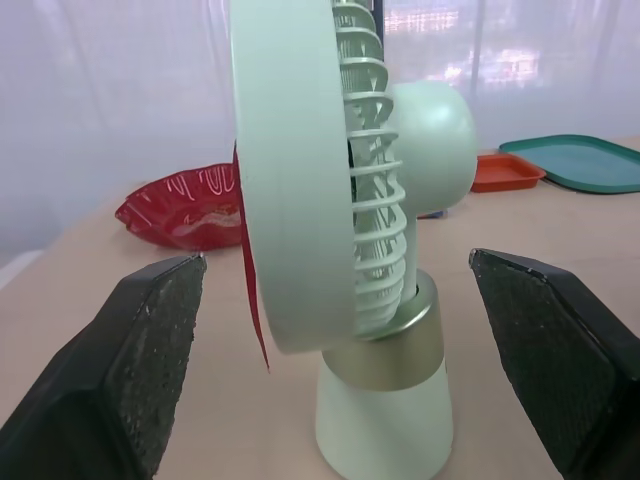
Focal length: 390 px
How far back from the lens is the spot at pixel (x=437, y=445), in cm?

about 20cm

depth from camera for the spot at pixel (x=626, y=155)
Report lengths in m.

about 0.61m

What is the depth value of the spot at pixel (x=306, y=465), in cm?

about 21cm

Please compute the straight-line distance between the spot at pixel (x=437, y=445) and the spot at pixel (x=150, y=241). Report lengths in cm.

about 39cm

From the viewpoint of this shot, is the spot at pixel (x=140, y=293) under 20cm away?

yes

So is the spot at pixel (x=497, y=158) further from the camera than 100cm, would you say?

no

